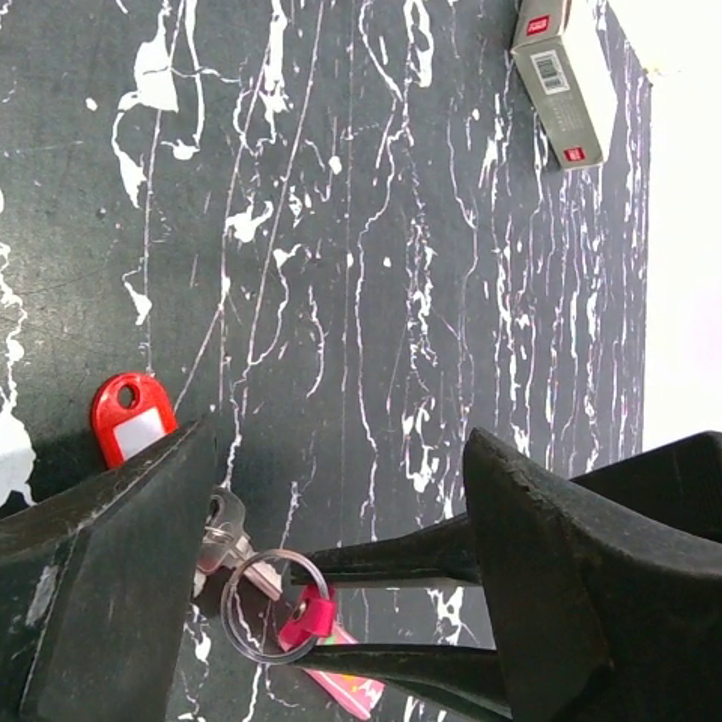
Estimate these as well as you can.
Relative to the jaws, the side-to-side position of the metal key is 3.4 centimeters to the left.
